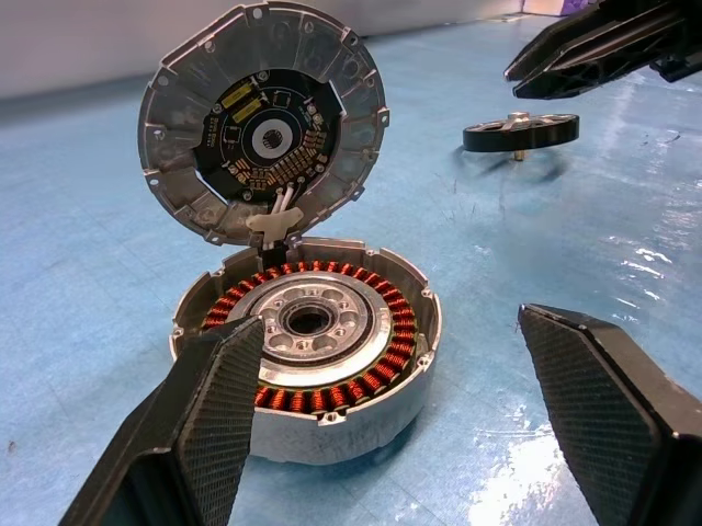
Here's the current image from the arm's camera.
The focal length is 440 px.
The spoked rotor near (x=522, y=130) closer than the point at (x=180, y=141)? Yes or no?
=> No
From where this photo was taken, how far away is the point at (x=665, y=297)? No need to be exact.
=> 20 centimeters
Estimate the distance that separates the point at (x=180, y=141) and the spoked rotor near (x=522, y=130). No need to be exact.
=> 24 centimeters
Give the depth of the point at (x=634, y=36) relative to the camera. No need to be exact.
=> 19 centimeters
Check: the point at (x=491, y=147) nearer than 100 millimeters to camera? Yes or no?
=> No
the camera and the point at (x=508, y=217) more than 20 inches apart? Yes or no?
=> No
